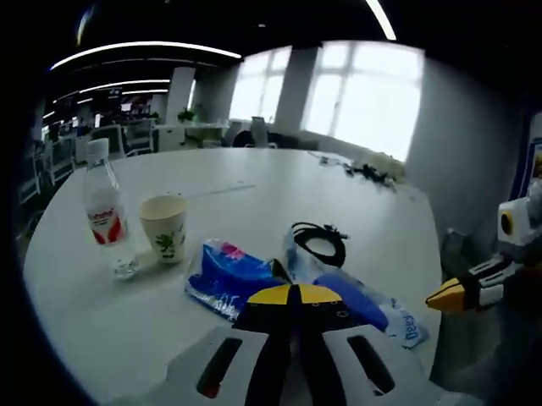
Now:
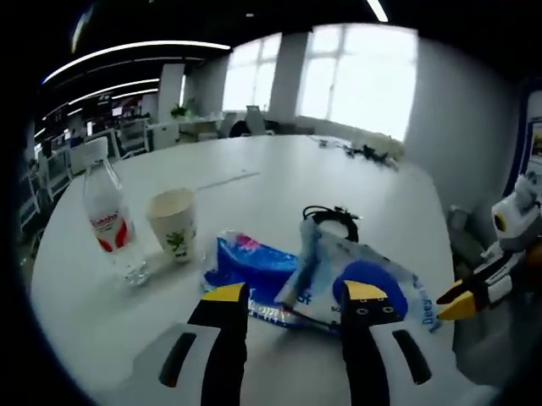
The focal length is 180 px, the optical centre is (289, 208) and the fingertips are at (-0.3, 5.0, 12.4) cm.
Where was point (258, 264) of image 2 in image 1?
[242, 273]
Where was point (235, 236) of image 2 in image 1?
[220, 245]
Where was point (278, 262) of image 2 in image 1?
[260, 273]
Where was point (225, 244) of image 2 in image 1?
[210, 252]
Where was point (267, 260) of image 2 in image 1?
[250, 270]
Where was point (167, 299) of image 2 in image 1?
[151, 295]
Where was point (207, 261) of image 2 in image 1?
[192, 266]
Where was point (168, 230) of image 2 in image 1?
[158, 232]
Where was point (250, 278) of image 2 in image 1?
[231, 286]
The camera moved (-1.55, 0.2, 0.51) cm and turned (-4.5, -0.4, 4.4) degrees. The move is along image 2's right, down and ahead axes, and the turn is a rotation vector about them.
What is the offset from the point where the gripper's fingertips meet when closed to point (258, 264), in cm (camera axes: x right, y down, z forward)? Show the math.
In image 1: (242, 273)
Lens distortion: too large to triangulate
Depth by eye ≈ 20.8 cm
Right of the camera ≈ -3.7 cm
Down from the camera ≈ 6.7 cm
Offset = (right, down, depth) - fingertips = (-3.7, 6.7, 20.8) - (-0.3, 5.0, 12.4) = (-3.4, 1.7, 8.4) cm
Between the fingers? no
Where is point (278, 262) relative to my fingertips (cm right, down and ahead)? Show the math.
In image 1: (260, 273)
Lens distortion: small
With the camera's turn undone = (260, 273) rotated by (4.5, 0.4, -4.4) degrees = (266, 259)
Shift in x = 266 - 278 = -12 px
Pixels from centre = 266 - 289 = -23 px
Depth = (focal length * move right - pixels from centre * move ahead) / shift = (180 * (-1.55) - (-23) * 0.51) / (-12) = (-279 - (-11.73)) / (-12) = -267.27 / (-12) = 22.3 cm
Right of the camera ≈ -1.5 cm
Down from the camera ≈ 6.9 cm
Offset = (right, down, depth) - fingertips = (-1.5, 6.9, 22.3) - (-0.3, 5.0, 12.4) = (-1.2, 1.9, 9.9) cm
Between the fingers? no
